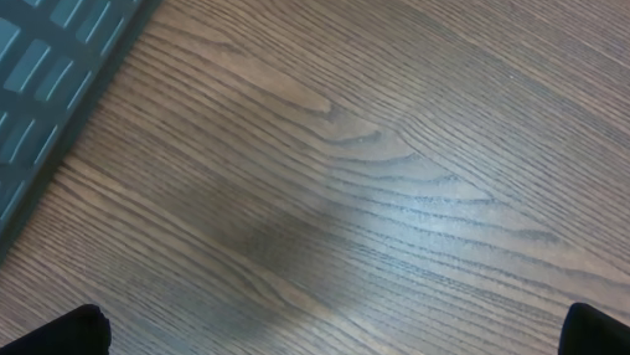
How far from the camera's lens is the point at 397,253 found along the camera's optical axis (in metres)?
0.283

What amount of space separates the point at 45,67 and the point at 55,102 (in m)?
0.028

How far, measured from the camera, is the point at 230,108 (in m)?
0.289

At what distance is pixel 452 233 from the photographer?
0.285 metres

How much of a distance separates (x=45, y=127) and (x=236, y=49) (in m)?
0.131

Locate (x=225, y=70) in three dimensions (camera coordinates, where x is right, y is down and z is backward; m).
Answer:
(-0.064, -0.076, -0.291)

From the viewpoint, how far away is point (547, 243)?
28.5 centimetres

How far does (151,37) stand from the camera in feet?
0.957

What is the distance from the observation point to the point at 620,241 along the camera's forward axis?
286mm

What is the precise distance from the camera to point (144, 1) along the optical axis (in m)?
0.263

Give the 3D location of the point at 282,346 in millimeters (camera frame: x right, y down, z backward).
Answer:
(-23, 118, -277)

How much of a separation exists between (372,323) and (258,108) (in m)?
0.172

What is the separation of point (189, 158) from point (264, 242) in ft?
0.261

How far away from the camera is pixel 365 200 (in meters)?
0.286

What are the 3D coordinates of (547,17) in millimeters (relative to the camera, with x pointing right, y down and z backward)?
(175, -120, -298)

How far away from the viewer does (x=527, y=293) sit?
28.3cm

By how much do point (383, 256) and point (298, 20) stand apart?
0.592ft

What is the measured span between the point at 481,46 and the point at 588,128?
0.328ft
